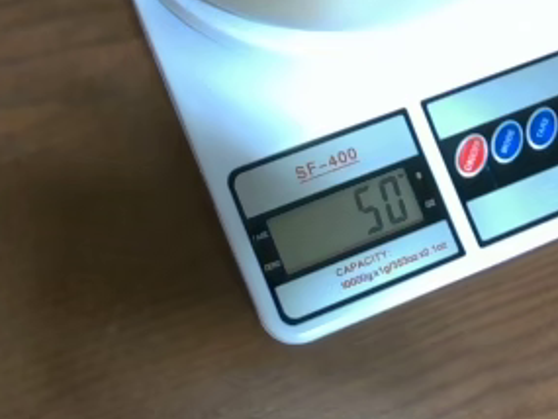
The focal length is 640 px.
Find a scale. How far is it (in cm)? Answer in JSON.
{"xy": [418, 147], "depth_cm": 22.1}
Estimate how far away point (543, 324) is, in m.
0.231
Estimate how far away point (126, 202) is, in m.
0.230
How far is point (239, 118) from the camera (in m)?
0.215
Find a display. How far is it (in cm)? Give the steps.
Position in the image: (369, 210)
Endpoints: (277, 246), (414, 193)
Size in the image = √((414 − 277)² + (246 − 193)²) = 147 px
Real size ≈ 5.1 cm
Depth = focal length × real size ÷ size in the image = 640 × 5.1 ÷ 147 = 22.2 cm
